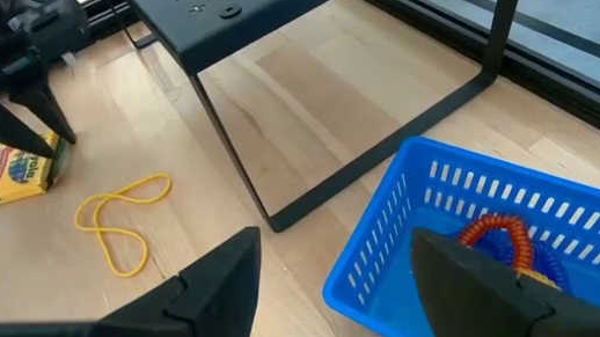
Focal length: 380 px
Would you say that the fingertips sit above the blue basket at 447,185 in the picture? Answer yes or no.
No
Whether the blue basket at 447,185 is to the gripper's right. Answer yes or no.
Yes
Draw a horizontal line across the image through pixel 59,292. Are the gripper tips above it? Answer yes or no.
Yes
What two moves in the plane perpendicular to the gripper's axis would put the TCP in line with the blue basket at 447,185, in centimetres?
Right: 7.7 centimeters, down: 2.9 centimeters
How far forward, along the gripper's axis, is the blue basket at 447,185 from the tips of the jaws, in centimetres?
About 12.0 centimeters
